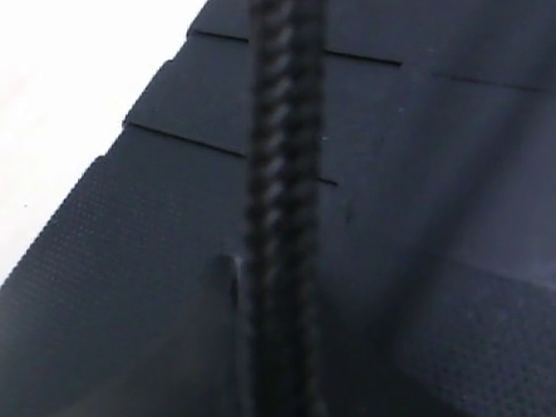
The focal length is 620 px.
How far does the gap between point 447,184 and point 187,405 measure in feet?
0.292

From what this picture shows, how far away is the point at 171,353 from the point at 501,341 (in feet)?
0.222

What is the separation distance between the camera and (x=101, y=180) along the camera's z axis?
17.2 centimetres

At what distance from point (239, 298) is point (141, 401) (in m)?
0.030

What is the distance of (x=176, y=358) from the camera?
0.256ft

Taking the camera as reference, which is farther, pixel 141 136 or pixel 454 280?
pixel 141 136

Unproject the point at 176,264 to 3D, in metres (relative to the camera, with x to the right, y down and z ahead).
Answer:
(-0.024, 0.013, 0.148)

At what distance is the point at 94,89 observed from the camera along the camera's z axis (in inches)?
11.16

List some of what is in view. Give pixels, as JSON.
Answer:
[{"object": "braided cord", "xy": [281, 145]}]

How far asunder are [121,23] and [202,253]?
19.8 cm

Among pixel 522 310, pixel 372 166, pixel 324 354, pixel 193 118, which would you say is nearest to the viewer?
pixel 324 354

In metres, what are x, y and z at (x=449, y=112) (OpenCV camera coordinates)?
(0.041, -0.023, 0.147)

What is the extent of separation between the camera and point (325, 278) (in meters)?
0.136

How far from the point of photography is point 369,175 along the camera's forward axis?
5.73 inches

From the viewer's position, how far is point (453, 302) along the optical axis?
0.409 feet

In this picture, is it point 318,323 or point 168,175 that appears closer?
point 318,323

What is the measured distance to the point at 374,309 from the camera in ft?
0.424

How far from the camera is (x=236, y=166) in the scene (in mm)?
158
